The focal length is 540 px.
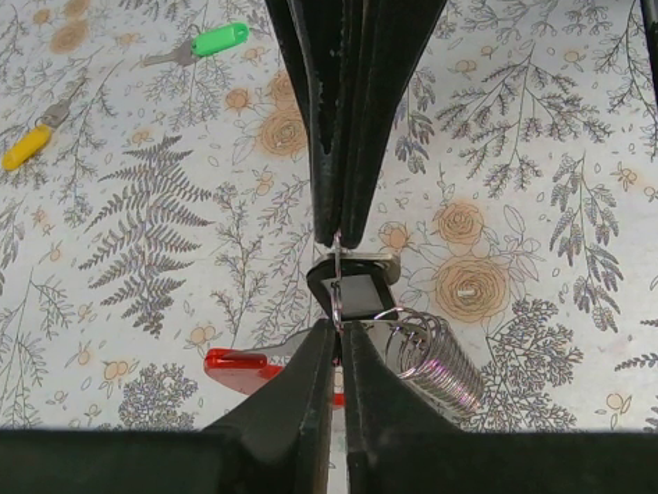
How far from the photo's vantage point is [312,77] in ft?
0.352

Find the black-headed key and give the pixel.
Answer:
(363, 294)

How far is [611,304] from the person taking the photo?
0.270m

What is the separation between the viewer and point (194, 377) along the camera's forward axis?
0.317 meters

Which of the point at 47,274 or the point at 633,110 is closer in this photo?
the point at 633,110

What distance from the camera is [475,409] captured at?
0.851ft

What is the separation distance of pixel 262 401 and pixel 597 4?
377 millimetres

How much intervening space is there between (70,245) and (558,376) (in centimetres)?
33.0

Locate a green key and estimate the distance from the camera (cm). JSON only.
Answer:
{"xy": [219, 42], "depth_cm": 43.7}

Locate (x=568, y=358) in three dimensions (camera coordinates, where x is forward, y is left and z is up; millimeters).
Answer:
(265, -120, -56)

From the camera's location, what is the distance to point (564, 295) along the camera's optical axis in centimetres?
27.9

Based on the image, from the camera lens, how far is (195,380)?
316 millimetres

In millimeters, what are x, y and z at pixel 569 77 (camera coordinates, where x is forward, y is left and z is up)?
(337, -152, 107)

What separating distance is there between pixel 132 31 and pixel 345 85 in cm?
43.9

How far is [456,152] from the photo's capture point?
336 millimetres

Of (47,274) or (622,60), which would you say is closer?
(622,60)

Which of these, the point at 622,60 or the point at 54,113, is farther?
the point at 54,113

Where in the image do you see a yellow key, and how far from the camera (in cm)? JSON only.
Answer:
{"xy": [28, 148], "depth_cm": 44.1}

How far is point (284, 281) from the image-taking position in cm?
32.9

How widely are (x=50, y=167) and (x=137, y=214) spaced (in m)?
0.103
